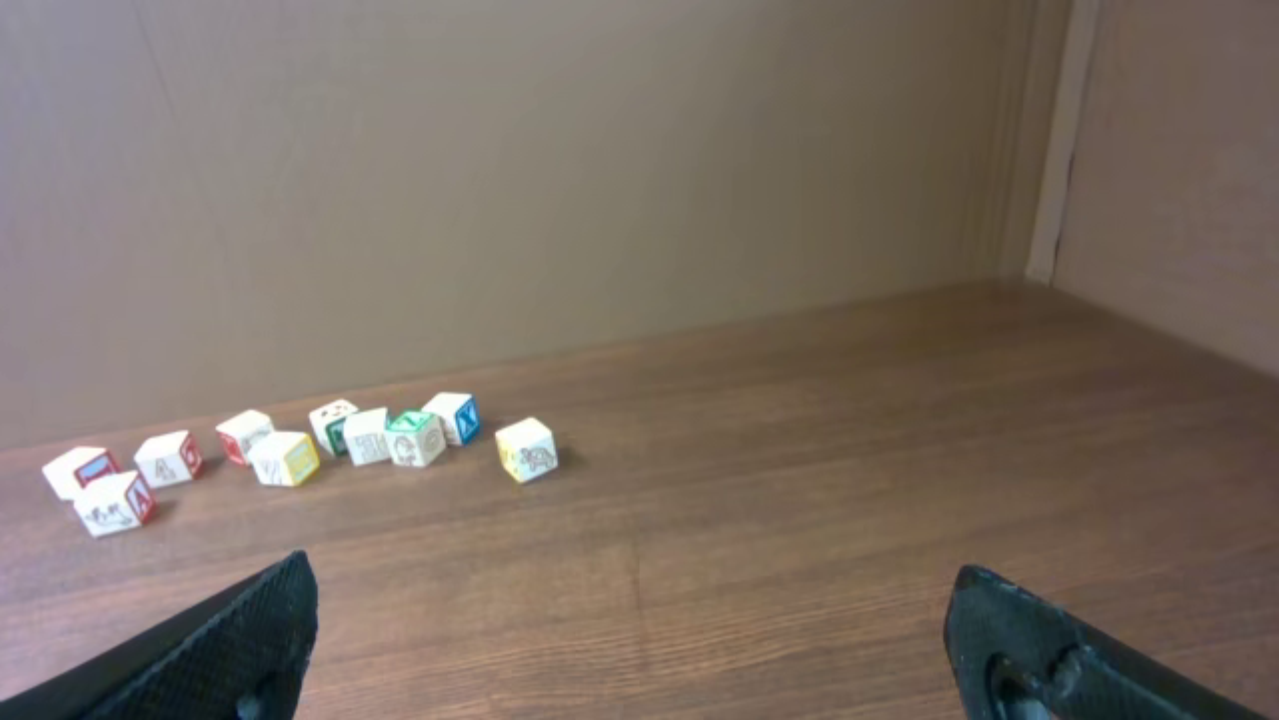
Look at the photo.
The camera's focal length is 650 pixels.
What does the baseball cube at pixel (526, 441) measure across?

Around 0.04 meters

